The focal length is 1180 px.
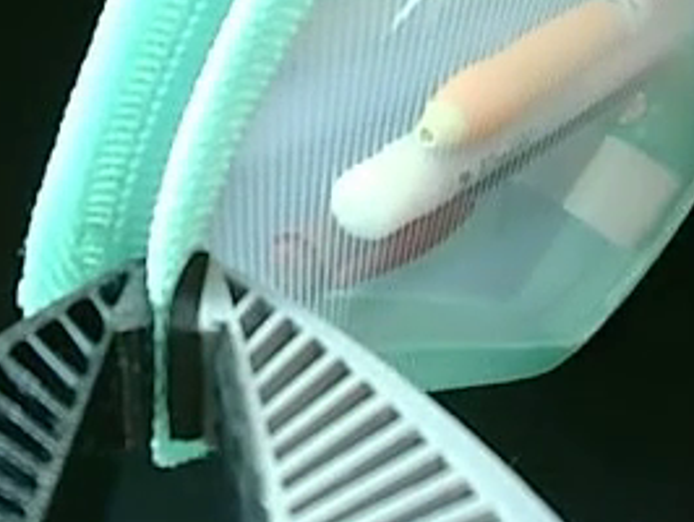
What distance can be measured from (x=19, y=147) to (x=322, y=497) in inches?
12.83

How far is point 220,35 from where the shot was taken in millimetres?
124

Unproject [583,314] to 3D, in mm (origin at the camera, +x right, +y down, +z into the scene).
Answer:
(57, 12, 293)

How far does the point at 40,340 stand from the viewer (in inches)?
4.67

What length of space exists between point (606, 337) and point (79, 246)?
0.643ft

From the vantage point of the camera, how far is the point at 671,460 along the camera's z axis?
29.7cm

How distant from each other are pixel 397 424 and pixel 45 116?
318mm

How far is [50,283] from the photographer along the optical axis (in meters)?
0.144

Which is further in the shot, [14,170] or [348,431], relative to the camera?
[14,170]

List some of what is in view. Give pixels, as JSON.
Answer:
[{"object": "pen", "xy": [557, 58]}]

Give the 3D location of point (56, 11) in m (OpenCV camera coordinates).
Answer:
(-0.103, -0.088, 0.407)

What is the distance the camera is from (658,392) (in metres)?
0.301

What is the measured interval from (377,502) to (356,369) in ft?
0.057

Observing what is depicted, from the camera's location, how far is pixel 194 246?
13.5 centimetres

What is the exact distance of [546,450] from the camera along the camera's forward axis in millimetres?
309

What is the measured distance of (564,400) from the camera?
31.0cm
